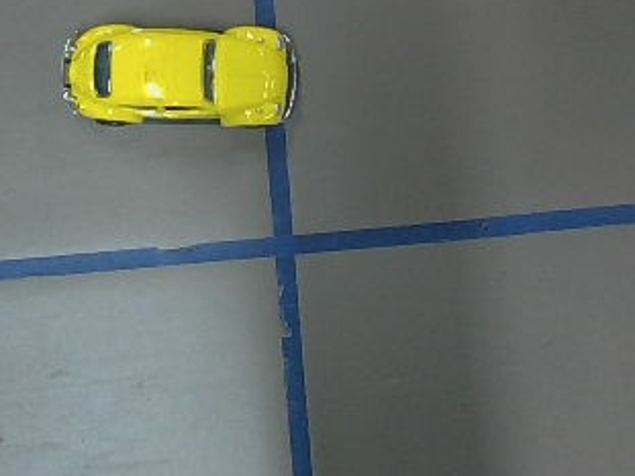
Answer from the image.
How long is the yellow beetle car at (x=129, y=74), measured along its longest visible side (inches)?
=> 4.5
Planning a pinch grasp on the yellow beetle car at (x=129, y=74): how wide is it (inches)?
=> 1.7
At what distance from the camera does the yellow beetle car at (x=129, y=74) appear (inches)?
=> 17.7
